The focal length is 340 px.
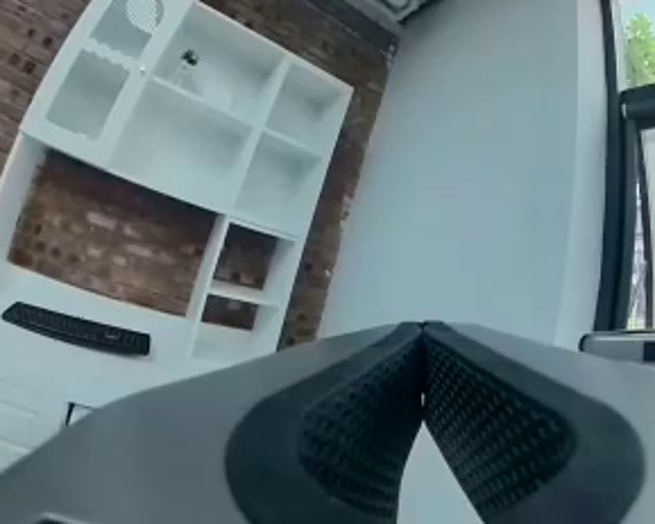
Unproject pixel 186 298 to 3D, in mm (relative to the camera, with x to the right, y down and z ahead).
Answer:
(-577, 162, 1473)

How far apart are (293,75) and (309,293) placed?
3.251 ft

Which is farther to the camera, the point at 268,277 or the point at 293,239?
the point at 268,277

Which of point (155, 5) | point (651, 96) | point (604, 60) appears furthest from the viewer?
point (155, 5)

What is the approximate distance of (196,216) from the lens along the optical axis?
1.439 meters

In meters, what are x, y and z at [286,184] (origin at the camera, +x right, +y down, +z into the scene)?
(-0.185, -0.328, 1.503)

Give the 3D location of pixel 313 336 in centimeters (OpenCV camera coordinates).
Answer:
(-7.0, 36.2, 174.2)

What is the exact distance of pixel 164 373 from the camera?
105.8 cm

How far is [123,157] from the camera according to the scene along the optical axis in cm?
121.7

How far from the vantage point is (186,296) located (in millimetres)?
1471

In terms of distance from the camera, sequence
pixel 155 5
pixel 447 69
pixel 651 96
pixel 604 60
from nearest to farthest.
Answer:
1. pixel 651 96
2. pixel 604 60
3. pixel 155 5
4. pixel 447 69

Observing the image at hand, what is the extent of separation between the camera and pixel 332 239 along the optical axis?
1720 millimetres

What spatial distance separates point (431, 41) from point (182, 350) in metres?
1.756

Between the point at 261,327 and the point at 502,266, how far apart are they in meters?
0.943

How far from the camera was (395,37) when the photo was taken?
1722 mm

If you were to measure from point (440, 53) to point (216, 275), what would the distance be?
4.694 feet

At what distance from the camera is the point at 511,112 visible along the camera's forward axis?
94.6 cm

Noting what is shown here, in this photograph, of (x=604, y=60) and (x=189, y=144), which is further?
(x=189, y=144)

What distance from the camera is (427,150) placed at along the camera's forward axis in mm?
1298

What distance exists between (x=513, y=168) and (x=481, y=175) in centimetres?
12.4

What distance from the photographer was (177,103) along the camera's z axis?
1.170 metres

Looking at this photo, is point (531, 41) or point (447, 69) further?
point (447, 69)

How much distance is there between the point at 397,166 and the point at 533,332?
0.931 m
